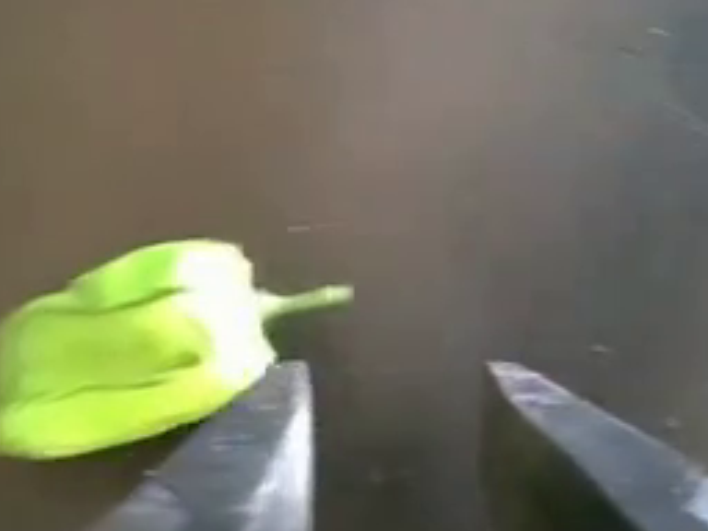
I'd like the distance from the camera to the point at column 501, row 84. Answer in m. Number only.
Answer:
0.146
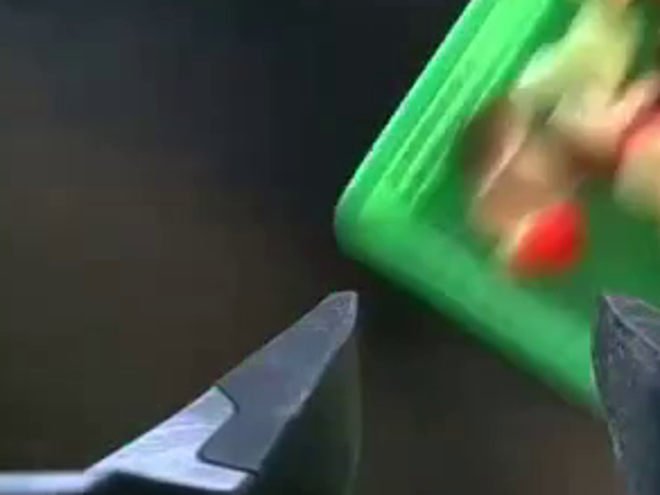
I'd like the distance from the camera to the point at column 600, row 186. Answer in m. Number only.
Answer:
0.213
